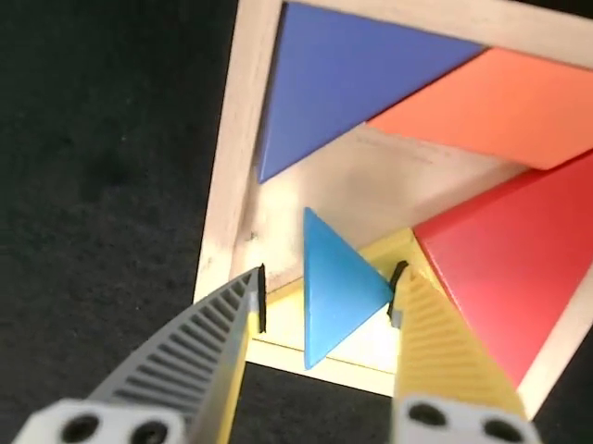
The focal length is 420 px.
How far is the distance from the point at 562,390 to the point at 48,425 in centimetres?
15.5

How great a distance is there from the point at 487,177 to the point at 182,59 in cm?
9.2

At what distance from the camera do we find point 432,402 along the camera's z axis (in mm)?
74

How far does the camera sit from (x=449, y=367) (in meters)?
0.087

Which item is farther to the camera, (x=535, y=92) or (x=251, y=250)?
(x=251, y=250)

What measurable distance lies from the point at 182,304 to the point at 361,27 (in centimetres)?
10.6

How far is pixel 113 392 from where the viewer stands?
0.080m

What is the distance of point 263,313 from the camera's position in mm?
117

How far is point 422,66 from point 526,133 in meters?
0.033

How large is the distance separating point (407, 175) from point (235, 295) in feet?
0.192

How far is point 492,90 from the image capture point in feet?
0.355

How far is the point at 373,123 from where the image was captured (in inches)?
4.55

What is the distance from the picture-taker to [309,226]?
123mm

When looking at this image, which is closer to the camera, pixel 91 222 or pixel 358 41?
pixel 358 41

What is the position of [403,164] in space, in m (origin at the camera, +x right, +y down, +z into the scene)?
(0.033, -0.015, 0.119)

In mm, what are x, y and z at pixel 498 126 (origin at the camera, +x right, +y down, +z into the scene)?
(56, -24, 112)

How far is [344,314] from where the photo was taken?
124mm

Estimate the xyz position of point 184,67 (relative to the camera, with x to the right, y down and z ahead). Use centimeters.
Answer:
(-2.8, -4.2, 11.8)

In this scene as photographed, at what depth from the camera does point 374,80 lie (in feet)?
0.366

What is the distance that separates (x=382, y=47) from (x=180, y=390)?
9.3cm
